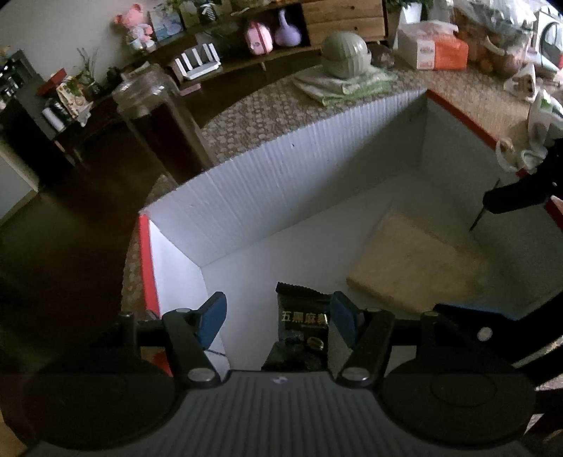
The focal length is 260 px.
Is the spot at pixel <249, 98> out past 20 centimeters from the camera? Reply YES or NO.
YES.

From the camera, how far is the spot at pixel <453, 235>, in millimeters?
222 millimeters.

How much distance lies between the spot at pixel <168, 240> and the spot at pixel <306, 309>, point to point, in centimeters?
13.2 centimeters.

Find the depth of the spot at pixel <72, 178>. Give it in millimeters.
1637 millimeters.

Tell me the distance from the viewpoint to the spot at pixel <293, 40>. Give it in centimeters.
126.0 centimeters.

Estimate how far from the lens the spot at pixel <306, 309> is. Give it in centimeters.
20.0 centimeters.

